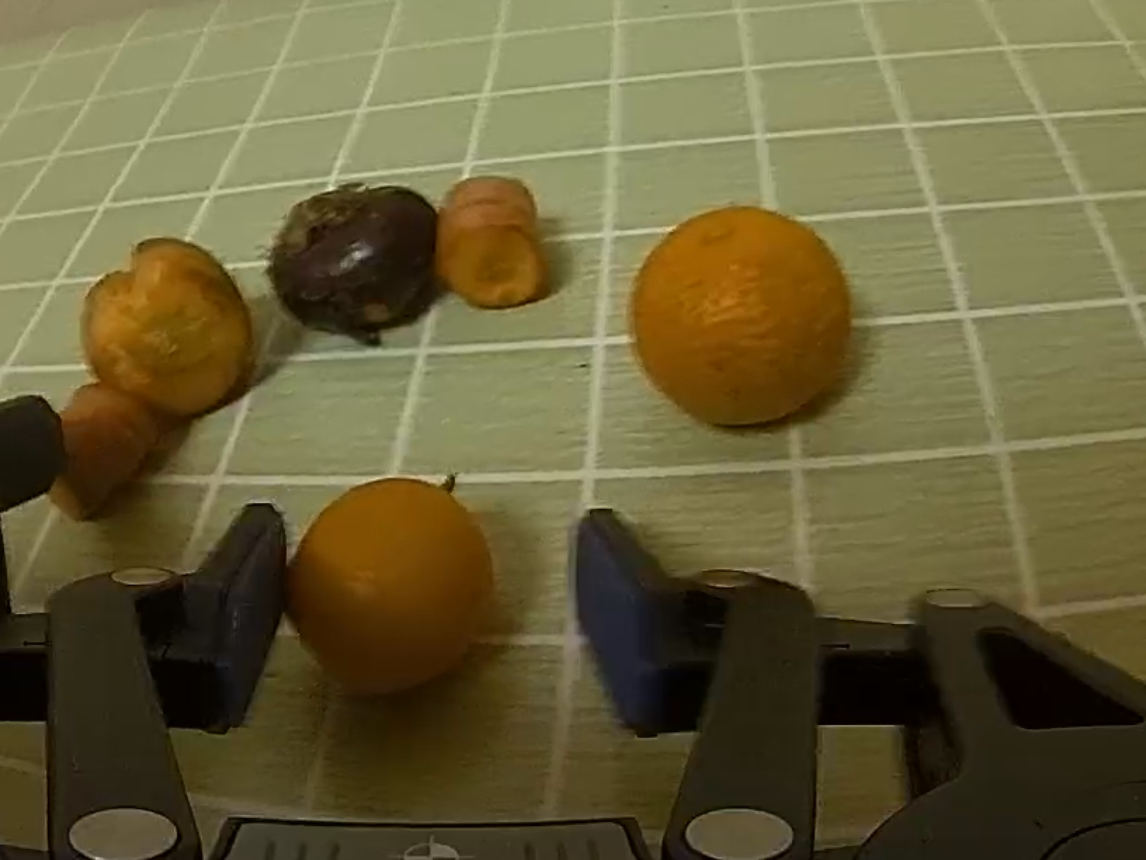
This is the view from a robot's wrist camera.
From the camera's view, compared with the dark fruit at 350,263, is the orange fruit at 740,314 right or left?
right
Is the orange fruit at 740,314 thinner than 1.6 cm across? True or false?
False
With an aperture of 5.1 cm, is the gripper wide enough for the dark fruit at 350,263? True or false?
True
